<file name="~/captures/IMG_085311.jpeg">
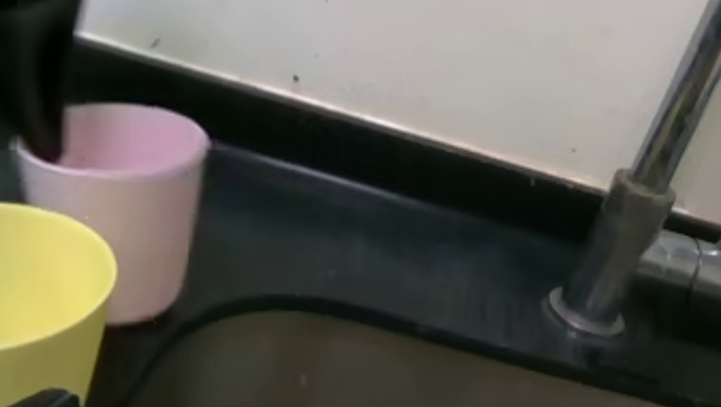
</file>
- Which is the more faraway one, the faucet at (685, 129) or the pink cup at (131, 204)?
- The faucet.
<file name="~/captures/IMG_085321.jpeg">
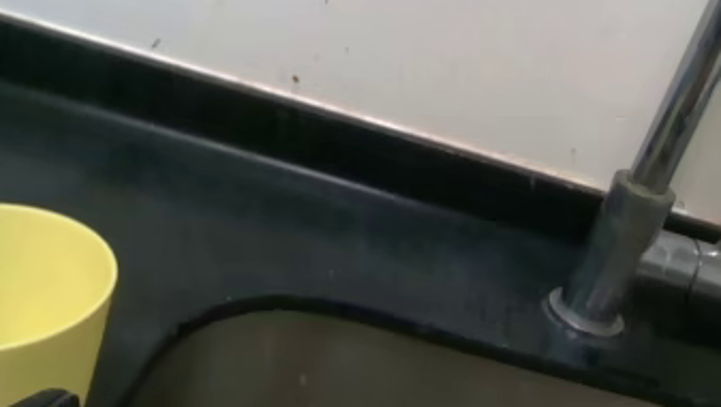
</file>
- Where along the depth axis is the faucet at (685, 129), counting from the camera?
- 38.2 centimetres.
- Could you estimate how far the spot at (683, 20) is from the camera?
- 46.2 centimetres.
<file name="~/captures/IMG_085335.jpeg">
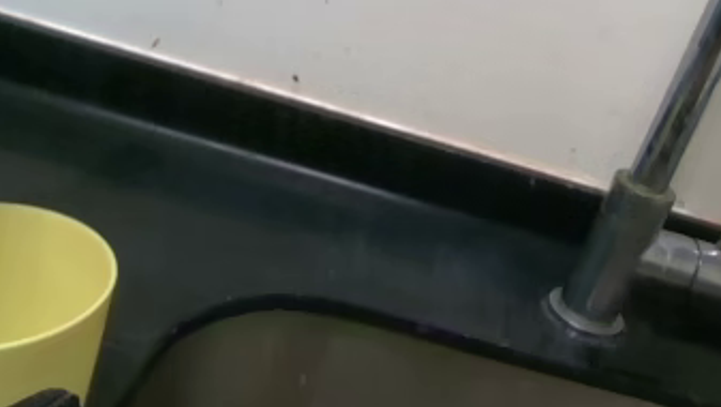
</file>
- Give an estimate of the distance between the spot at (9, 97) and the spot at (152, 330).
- 26.4 centimetres.
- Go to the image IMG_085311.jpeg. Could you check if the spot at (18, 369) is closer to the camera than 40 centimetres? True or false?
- True.
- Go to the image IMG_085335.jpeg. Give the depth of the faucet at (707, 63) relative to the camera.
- 36.3 centimetres.
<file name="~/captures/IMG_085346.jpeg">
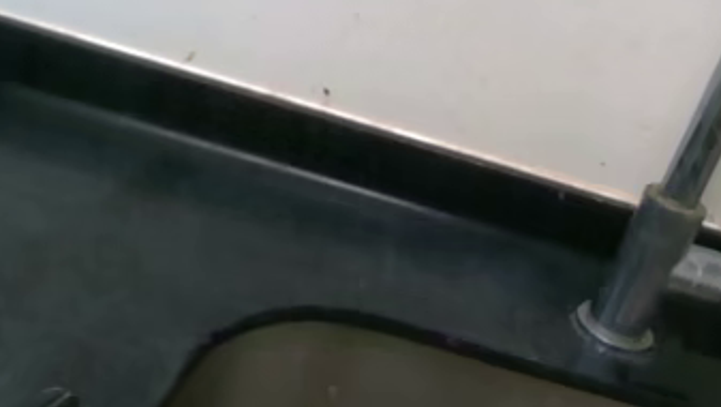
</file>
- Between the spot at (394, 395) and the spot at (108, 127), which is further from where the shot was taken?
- The spot at (108, 127).
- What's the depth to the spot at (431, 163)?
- 51.4 centimetres.
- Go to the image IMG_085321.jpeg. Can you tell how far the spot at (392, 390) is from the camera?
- 41.4 centimetres.
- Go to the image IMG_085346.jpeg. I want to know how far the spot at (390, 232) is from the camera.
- 48.6 centimetres.
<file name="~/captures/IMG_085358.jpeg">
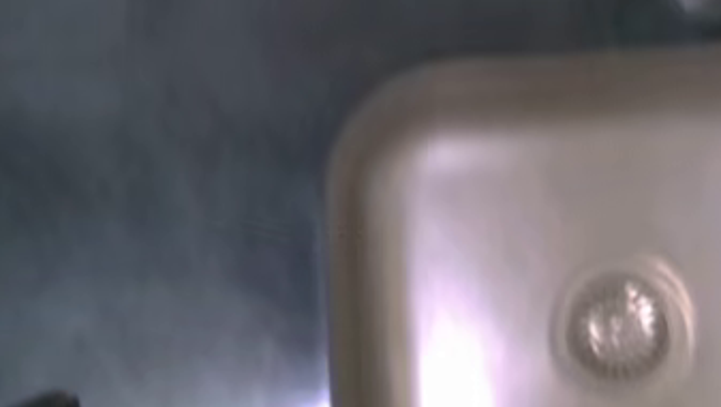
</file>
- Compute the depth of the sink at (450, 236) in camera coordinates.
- 39.5 centimetres.
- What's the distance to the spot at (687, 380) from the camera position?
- 38.2 centimetres.
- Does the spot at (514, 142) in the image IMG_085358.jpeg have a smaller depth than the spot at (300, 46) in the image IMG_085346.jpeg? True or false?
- True.
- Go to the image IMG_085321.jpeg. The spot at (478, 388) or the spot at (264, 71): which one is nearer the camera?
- The spot at (478, 388).
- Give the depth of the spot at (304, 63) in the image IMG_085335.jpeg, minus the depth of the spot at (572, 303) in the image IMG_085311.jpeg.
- 7.2 centimetres.
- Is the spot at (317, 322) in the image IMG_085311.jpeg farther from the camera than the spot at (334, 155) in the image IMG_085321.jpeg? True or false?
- False.
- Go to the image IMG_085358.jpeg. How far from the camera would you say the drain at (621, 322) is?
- 38.7 centimetres.
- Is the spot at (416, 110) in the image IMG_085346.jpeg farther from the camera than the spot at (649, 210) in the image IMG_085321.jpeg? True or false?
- True.
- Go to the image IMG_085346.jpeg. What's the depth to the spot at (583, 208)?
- 50.9 centimetres.
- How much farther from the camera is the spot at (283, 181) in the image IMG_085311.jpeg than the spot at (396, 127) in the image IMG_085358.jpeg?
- 10.5 centimetres.
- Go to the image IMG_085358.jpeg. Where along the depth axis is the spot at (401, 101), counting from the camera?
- 40.2 centimetres.
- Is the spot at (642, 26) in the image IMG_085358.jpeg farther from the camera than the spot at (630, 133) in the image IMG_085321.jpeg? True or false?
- False.
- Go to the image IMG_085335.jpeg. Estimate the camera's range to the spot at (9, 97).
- 51.7 centimetres.
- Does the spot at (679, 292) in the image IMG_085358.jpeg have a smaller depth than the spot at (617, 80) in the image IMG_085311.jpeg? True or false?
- True.
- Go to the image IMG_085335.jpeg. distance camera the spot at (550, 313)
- 44.1 centimetres.
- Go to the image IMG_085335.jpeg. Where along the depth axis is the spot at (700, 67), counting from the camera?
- 36.5 centimetres.
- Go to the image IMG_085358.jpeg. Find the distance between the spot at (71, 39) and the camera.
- 40.7 centimetres.
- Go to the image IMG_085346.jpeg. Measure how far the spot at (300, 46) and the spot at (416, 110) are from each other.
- 9.6 centimetres.
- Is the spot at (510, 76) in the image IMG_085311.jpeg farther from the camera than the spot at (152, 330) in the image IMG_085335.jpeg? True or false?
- True.
